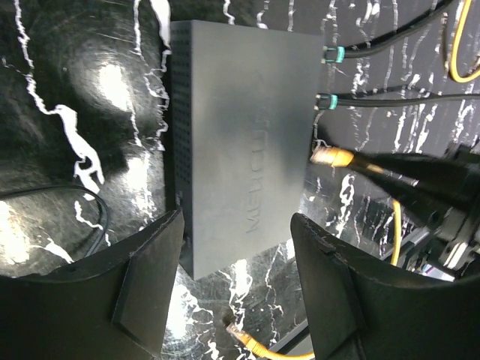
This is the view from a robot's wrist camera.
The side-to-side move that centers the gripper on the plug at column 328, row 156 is 3.1 in right.
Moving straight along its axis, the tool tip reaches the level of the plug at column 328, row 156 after 4.0 in.
